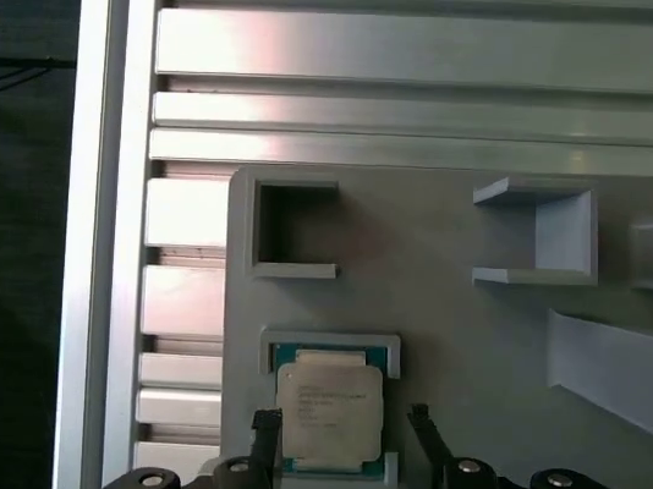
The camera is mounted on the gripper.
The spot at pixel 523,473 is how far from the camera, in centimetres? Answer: Approximately 21.2 centimetres.
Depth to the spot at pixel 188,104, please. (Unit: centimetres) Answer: The depth is 22.1 centimetres.
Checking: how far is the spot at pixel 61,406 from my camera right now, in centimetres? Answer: The spot at pixel 61,406 sits about 21.8 centimetres away.
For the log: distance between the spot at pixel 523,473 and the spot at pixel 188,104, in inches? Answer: Roughly 8.7 inches.
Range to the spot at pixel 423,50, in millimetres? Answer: The spot at pixel 423,50 sits about 221 millimetres away.
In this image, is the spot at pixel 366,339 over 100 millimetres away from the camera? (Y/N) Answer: Y.
